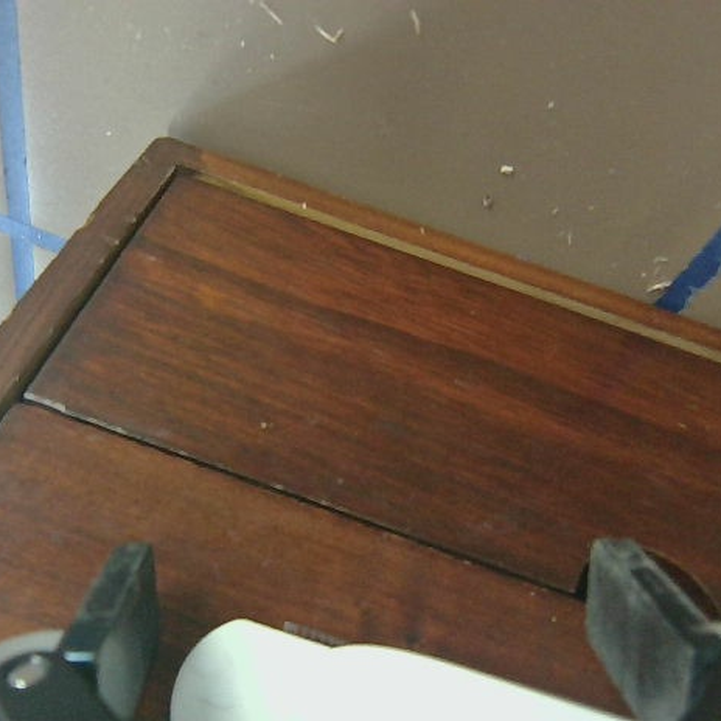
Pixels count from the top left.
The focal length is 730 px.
Which way should the end effector shift to line up with the drawer at (90, 513), left or right?
Left
How much distance separates the camera from the drawer at (90, 513)?
Roughly 6.2 in
what correction lines the end effector up with the white bar handle at (386, 701)? horizontal and vertical
Right: 0.1 in and down: 1.0 in
